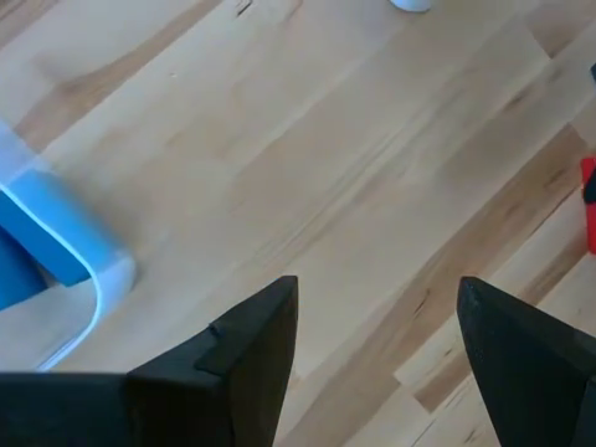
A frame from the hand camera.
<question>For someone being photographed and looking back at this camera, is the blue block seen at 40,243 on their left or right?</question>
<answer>right</answer>
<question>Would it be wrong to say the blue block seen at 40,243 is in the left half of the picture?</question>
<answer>no</answer>
